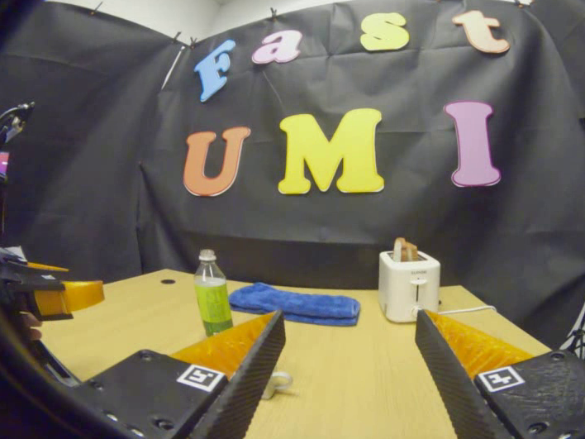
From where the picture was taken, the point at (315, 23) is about 34.5 in away.
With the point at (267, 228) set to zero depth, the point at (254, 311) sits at -9.5 in.
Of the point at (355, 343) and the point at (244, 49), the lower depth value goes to the point at (355, 343).
